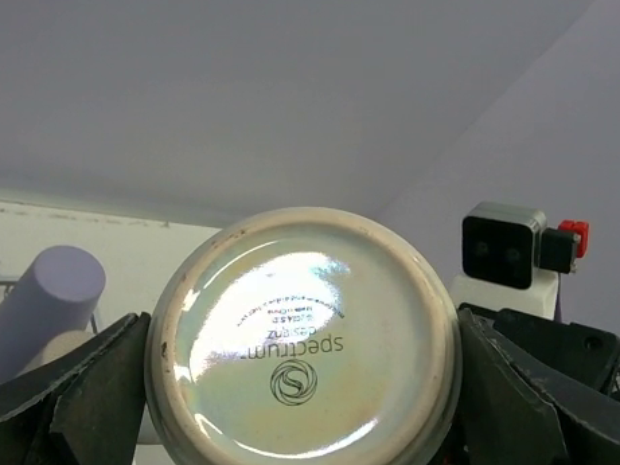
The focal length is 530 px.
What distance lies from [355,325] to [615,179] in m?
0.84

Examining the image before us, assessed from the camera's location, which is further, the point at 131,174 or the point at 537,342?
the point at 131,174

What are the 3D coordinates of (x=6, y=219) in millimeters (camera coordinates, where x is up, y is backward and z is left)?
(16, -658, 377)

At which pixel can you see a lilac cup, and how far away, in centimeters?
(43, 304), 44.2 centimeters

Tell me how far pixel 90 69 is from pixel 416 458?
2.061 ft

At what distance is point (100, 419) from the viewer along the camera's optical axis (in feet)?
0.37

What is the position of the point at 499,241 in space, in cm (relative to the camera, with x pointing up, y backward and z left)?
(-0.5, -28.6, -10.5)

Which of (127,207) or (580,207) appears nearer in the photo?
(127,207)

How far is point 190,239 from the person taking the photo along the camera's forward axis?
0.83 metres

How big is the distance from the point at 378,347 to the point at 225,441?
0.140ft

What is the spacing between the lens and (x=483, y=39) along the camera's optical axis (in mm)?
851

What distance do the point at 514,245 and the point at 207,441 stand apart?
0.704ft

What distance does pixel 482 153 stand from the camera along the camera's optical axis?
0.99 m

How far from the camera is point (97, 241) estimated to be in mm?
721

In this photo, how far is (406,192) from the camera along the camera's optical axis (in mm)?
1103

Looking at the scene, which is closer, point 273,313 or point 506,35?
point 273,313

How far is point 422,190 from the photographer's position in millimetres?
1076

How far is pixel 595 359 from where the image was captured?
0.748 ft
